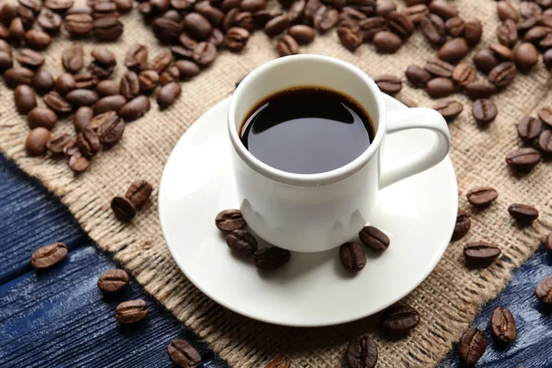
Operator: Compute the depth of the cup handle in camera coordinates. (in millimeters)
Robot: 378
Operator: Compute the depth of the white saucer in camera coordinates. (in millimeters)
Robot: 389
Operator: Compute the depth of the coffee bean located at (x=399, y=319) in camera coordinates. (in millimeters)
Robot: 397
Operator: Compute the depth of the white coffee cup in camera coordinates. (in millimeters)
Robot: 354
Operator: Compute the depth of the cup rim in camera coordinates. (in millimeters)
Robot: 344
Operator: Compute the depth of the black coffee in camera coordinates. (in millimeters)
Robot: 381
